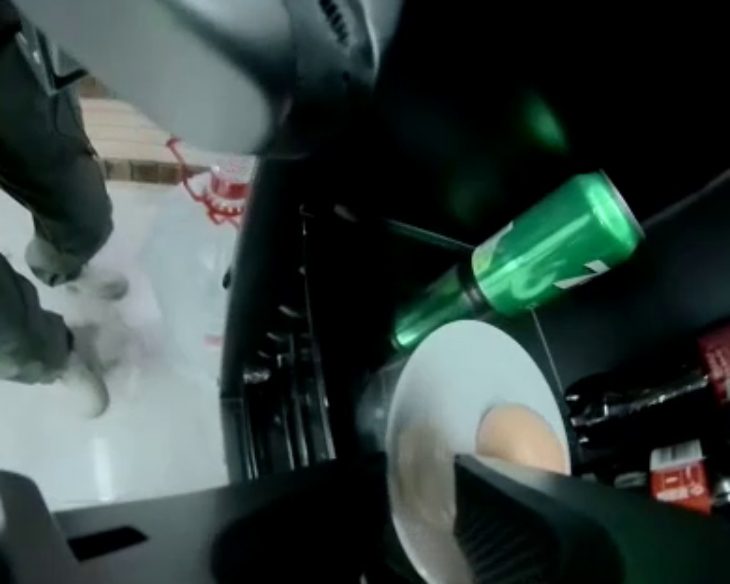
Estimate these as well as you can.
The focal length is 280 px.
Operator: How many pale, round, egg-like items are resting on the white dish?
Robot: Just one
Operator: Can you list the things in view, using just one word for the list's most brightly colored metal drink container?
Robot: Can
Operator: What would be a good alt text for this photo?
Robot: A robot gripper reaches toward a white dish holding a round tan item, with a shiny green can lying beside it.
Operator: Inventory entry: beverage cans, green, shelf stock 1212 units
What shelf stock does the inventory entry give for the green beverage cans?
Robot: The entry gives a shelf stock of 1212 units.
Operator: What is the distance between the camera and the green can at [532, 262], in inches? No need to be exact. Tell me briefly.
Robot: 6 in from the camera.
